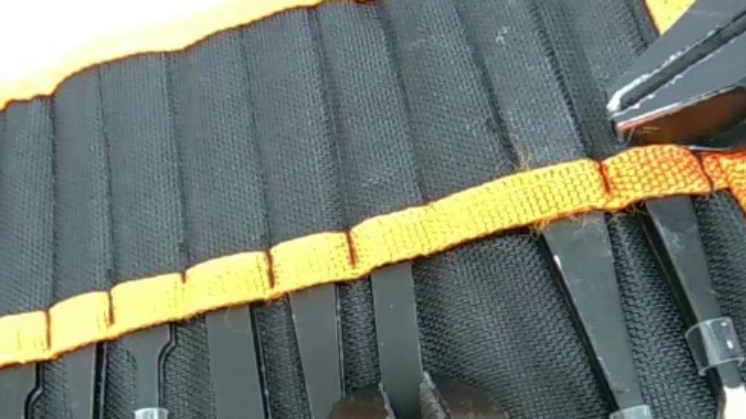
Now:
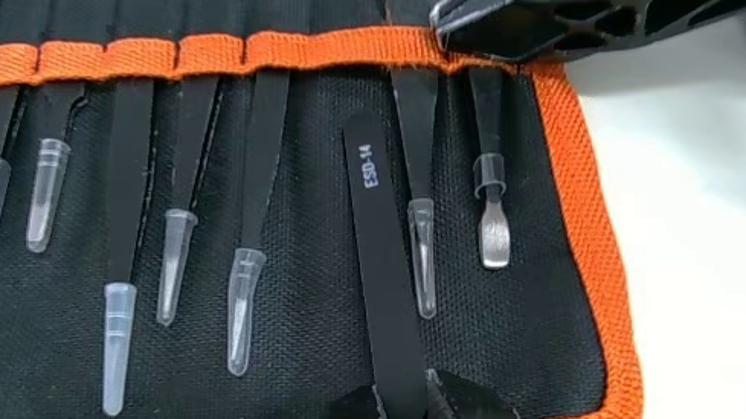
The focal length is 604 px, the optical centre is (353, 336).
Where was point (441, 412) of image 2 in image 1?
on the gripper
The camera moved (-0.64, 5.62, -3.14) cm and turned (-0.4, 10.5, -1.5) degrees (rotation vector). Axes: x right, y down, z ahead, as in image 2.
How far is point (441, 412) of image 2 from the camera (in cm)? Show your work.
Same point in image 1: it moves with the camera, so can't triangulate
Depth by eye ≈ 8.2 cm
